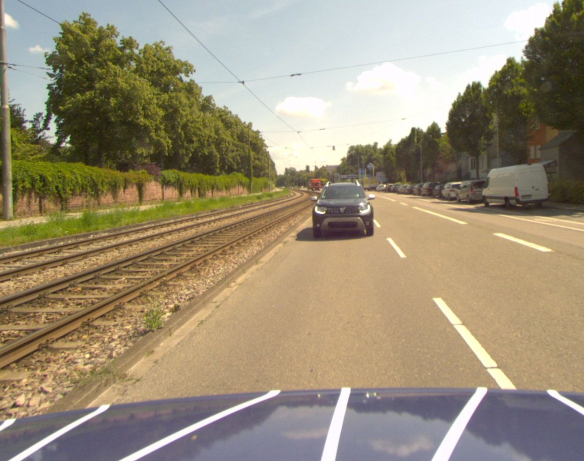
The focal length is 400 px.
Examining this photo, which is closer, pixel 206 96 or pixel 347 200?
pixel 347 200

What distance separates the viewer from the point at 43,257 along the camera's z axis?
11.2m

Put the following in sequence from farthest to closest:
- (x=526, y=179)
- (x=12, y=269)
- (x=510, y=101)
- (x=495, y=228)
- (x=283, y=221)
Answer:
(x=510, y=101), (x=526, y=179), (x=283, y=221), (x=495, y=228), (x=12, y=269)

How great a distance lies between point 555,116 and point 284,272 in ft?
73.2

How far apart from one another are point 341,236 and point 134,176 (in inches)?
891

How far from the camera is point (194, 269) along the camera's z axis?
344 inches

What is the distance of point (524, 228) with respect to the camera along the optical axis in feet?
42.6

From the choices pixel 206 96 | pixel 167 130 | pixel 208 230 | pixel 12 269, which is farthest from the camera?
pixel 206 96

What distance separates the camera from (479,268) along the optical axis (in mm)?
7215

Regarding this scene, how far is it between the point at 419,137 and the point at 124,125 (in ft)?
174

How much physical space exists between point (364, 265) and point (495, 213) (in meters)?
16.2

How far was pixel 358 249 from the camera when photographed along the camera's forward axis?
405 inches

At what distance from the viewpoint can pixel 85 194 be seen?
25279 mm

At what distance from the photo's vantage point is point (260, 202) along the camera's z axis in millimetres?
38367

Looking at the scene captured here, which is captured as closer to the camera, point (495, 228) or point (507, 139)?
point (495, 228)

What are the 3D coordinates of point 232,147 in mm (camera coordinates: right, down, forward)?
(-9763, -14540, 70833)

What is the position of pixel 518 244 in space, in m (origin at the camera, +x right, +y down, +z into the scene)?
(5.74, 0.36, 9.53)

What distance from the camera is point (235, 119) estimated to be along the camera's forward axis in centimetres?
6954

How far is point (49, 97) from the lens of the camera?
41.3 metres

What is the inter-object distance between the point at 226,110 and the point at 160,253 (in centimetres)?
6200

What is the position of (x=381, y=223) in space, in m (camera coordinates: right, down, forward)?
(3.83, -0.33, 16.39)

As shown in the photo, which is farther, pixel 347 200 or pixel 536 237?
pixel 347 200

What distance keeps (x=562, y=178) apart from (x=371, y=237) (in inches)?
835
